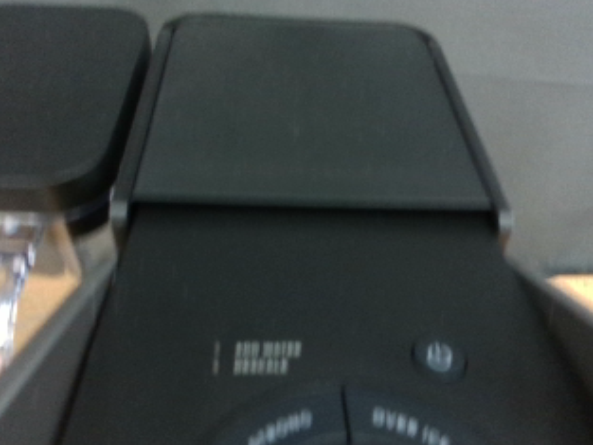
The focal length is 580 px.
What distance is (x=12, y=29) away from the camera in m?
0.235

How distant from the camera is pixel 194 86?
0.214 m

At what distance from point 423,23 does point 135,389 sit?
0.371 meters

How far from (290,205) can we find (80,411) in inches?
3.12

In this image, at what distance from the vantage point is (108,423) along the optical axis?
12.0 centimetres

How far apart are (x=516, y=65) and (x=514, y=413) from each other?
0.382 m

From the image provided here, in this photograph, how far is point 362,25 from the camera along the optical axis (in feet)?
0.851

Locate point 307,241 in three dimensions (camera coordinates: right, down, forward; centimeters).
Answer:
(0.3, 0.5, 16.1)

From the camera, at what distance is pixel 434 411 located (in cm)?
12.4

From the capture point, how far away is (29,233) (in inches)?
7.32

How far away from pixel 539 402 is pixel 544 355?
0.045ft

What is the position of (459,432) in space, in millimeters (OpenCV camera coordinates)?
(34, 43, 120)

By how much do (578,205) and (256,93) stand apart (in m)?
0.433

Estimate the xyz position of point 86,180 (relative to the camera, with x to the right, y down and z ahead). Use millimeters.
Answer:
(-64, -13, 180)

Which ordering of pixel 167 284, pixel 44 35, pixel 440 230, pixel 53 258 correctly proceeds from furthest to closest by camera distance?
1. pixel 44 35
2. pixel 53 258
3. pixel 440 230
4. pixel 167 284

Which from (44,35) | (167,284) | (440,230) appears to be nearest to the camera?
(167,284)

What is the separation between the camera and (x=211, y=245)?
158mm

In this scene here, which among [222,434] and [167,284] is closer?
[222,434]

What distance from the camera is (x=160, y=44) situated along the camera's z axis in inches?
9.26

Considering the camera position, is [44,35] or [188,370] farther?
[44,35]

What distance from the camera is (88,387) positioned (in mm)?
125

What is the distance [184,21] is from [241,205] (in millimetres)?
117

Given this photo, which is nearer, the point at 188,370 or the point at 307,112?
the point at 188,370
